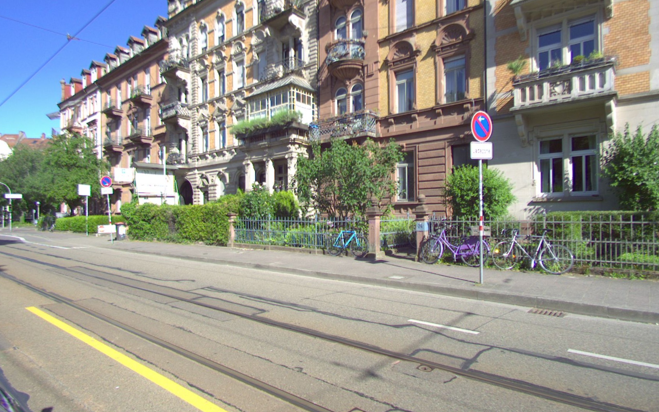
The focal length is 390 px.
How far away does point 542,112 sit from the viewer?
14.4 metres

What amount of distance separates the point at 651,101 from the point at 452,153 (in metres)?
6.54

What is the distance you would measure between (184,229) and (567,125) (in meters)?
16.9

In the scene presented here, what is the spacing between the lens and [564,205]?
1410 centimetres

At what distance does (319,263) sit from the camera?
11467mm

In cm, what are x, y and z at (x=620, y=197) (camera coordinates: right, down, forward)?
(908, -25, 1253)

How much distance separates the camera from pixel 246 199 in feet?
54.8

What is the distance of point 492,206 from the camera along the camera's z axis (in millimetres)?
10877

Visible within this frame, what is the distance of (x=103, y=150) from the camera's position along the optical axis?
38.4 m

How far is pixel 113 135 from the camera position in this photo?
39.4 meters

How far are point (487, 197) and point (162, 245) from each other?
15480 mm

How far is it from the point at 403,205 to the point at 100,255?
13.5 meters

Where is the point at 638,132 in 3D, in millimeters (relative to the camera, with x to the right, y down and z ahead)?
(9863, -2297, 12855)

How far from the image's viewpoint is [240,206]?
16.8 metres

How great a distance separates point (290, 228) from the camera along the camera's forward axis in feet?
54.7

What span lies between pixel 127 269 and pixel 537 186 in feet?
46.9

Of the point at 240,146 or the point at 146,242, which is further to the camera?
the point at 240,146

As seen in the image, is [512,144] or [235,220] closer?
[512,144]

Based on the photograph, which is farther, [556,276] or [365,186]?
[365,186]

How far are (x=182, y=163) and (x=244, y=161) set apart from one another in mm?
10538

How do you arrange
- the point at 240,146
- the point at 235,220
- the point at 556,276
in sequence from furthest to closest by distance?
the point at 240,146 → the point at 235,220 → the point at 556,276

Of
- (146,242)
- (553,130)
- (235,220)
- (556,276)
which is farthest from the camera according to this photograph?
(146,242)

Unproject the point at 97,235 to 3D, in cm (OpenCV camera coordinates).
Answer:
(-1686, 209, 2737)
